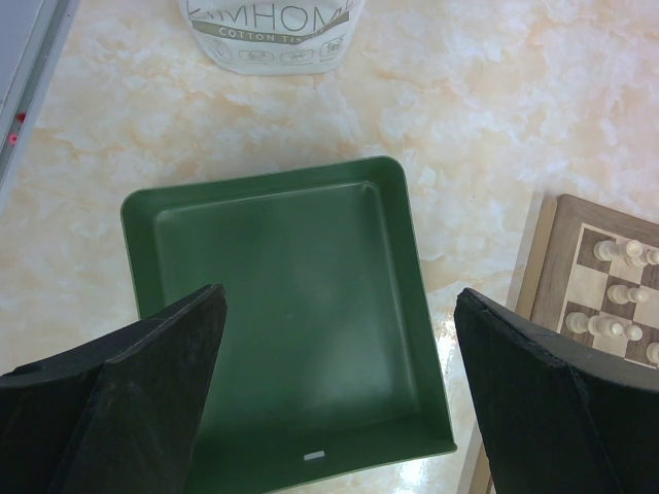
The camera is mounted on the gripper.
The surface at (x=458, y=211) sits 334mm from the camera.
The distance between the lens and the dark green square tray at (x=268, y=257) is 308mm.
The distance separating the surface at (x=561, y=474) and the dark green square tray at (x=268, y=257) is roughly 252mm.
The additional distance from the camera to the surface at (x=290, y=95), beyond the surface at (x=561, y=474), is 243mm.
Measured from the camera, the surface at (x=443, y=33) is 343mm away.
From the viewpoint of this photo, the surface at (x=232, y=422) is 296mm away.
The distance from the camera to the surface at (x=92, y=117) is 299mm.
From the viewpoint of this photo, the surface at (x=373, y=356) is 313mm away.
